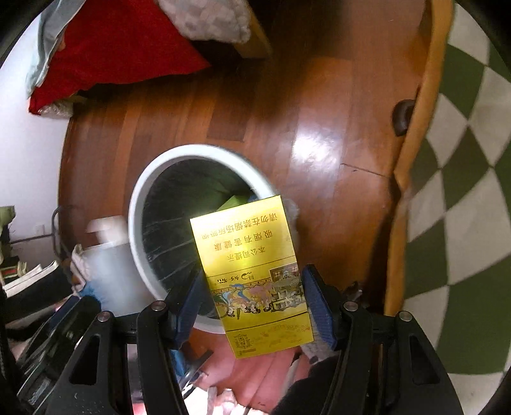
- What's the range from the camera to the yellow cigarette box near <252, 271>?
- 11.1 centimetres.
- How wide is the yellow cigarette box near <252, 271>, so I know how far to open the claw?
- 5.4 centimetres.
